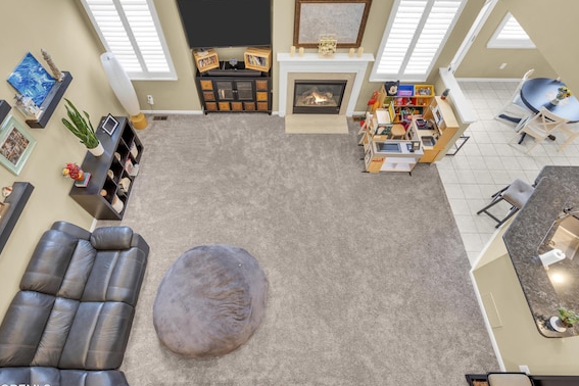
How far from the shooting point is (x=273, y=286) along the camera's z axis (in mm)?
3836

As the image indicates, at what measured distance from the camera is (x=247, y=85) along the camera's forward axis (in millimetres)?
4968

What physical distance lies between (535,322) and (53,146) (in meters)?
5.19

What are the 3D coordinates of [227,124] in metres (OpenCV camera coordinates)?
(-1.10, -1.21, 5.32)

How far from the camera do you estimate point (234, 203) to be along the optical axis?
446 cm

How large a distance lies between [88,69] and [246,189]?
2.73m

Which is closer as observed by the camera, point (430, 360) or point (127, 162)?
point (430, 360)

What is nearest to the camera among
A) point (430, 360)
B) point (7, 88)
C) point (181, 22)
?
point (7, 88)

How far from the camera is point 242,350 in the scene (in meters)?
3.42

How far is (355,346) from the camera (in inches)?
138

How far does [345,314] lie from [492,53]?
525cm

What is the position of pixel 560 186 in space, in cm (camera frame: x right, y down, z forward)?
(287, -7, 339)

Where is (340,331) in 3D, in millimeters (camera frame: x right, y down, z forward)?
(583, 1599, 3582)

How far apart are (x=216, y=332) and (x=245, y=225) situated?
1.46 metres

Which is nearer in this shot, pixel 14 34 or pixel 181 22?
pixel 14 34

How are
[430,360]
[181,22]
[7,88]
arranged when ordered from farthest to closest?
1. [181,22]
2. [430,360]
3. [7,88]

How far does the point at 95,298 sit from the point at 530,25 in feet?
17.2

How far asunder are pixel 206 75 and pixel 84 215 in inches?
108

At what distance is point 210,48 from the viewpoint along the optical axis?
15.3 feet

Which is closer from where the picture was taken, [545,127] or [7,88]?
[7,88]

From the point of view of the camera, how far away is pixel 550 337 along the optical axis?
2708 mm

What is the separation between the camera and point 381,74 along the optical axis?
15.8 feet

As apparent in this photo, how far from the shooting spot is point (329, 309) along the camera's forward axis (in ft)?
12.2
